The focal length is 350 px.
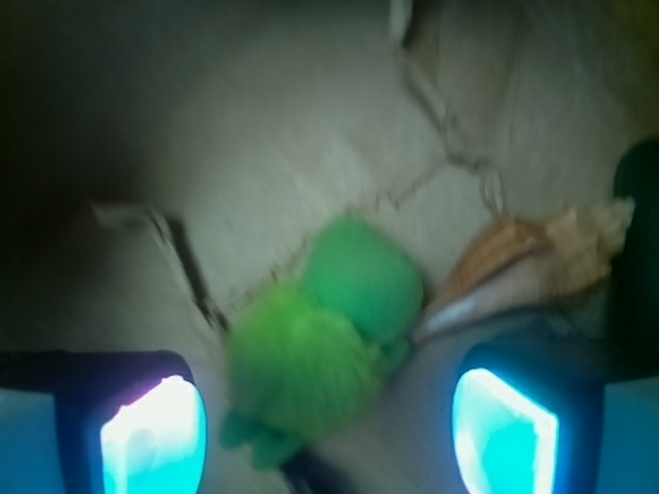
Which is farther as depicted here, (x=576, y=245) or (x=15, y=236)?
(x=15, y=236)

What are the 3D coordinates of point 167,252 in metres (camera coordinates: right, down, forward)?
(-0.058, 0.002, 0.122)

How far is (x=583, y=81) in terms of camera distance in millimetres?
109

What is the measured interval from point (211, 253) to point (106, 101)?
72mm

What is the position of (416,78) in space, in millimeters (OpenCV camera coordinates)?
(29, -55, 115)

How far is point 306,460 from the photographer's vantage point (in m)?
0.114

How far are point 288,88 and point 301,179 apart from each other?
33 mm

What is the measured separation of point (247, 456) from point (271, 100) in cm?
12.4

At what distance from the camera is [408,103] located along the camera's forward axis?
0.385ft

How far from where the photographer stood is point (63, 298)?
0.125m

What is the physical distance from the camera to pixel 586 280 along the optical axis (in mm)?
90

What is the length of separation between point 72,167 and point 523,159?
16.2cm

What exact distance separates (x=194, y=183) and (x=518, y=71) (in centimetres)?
11.6

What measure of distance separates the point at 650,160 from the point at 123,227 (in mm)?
176

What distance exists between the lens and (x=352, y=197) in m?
0.119

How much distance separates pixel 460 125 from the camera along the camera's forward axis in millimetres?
113

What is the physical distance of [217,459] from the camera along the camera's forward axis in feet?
0.380

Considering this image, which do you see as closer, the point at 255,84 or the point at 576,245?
the point at 576,245

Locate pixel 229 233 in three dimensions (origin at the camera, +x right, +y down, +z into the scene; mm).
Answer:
(-35, -5, 122)

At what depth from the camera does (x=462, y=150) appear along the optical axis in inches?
4.47
